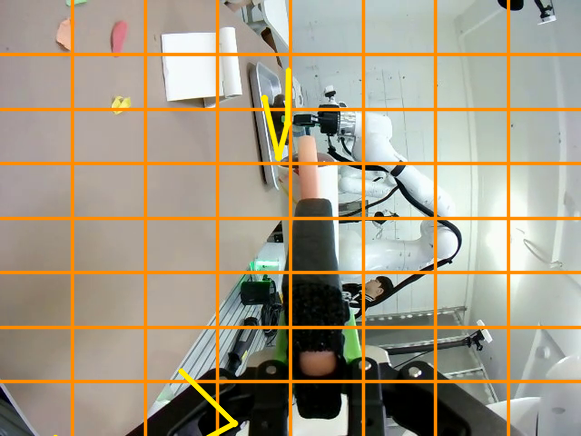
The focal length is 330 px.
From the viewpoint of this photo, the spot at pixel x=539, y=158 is 7 ft away.
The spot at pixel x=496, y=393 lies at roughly 9 ft from the camera.
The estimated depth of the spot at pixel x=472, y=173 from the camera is 12 ft.
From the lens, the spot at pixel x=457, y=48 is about 11 ft away.
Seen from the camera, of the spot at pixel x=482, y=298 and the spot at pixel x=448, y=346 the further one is the spot at pixel x=482, y=298.
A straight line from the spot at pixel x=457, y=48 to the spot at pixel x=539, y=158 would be 6 ft long.
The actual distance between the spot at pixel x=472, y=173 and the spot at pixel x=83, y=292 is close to 14 ft.
